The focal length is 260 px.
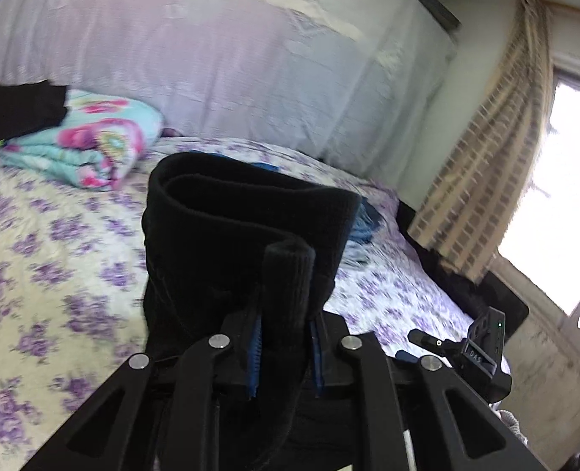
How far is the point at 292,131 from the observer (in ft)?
2.897

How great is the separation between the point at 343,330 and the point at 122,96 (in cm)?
91.6

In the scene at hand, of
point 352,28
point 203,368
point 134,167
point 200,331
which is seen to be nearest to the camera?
point 203,368

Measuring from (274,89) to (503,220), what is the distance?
0.961m

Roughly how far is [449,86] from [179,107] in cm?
128.2

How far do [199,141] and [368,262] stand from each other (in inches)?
25.50

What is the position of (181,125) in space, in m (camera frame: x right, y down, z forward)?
(-0.372, -0.376, 0.783)

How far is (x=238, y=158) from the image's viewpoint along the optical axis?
2.599ft

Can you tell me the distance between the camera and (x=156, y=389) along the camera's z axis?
60 mm

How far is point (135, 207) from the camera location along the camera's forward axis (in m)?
0.430

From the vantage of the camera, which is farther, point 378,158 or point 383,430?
point 378,158

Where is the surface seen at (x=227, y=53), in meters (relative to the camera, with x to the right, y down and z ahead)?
(-0.205, -0.603, 0.687)

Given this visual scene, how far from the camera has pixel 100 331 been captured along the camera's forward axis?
21.0cm

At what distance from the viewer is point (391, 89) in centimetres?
92.5

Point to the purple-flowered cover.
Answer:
(34, 255)

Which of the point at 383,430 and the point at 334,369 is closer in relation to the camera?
the point at 383,430

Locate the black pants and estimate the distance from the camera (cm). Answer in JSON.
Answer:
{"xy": [241, 242], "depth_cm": 10.4}

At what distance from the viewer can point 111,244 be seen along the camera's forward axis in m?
0.321

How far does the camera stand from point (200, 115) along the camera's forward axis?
78.5 centimetres

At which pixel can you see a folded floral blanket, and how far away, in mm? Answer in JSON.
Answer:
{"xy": [85, 145], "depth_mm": 363}
